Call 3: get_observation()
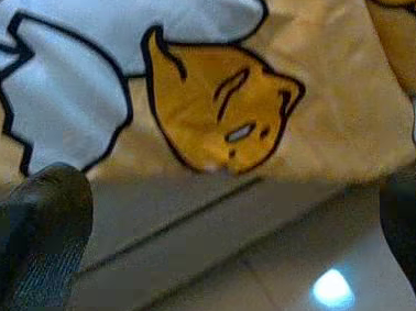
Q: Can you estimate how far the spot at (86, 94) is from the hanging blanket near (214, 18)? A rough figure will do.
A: Estimated: 10 cm.
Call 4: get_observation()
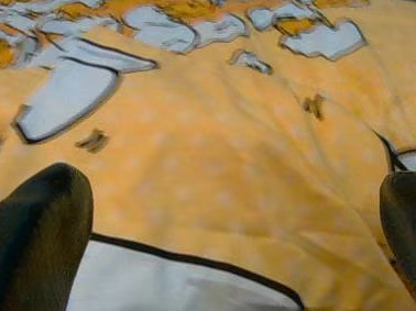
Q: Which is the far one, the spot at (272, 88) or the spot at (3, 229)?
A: The spot at (272, 88) is the more distant one.
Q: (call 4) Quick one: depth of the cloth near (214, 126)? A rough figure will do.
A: 35 cm, roughly.
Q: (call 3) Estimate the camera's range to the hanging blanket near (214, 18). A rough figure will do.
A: I'd say 30 cm.
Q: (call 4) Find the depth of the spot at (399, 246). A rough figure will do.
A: The camera is 10 cm from the spot at (399, 246).
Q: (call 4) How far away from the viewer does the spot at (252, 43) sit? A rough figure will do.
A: The camera is 59 cm from the spot at (252, 43).
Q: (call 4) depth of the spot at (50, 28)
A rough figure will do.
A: It's about 74 cm away.
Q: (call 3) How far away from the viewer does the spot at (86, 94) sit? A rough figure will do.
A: About 29 cm.
